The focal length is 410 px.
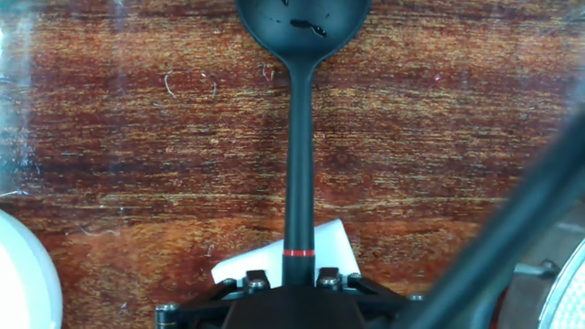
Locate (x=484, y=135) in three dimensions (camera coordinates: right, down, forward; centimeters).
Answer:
(14.8, -2.7, 32.6)

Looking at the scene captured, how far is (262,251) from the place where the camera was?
11.95 inches

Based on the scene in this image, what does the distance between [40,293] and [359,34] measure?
0.952 feet

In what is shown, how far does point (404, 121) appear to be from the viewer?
327mm

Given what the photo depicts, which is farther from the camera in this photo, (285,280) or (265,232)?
(265,232)

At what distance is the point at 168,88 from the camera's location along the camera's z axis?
13.01 inches

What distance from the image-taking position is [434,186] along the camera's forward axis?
1.067 feet

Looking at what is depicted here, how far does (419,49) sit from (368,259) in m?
0.170

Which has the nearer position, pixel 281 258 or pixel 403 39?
pixel 281 258

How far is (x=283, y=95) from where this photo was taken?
12.96 inches

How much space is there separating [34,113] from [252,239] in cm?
20.2

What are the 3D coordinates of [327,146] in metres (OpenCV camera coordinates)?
(0.025, -0.019, 0.328)

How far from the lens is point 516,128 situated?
326 millimetres

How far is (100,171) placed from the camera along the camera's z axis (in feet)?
1.081

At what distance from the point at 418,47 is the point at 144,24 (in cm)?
21.9

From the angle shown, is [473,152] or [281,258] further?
[473,152]

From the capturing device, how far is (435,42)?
0.328 meters

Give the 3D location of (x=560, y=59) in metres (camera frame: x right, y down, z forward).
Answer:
(0.209, -0.087, 0.326)

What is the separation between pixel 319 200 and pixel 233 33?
0.150 meters

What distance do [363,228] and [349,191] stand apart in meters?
0.031

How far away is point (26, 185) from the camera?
1.082ft
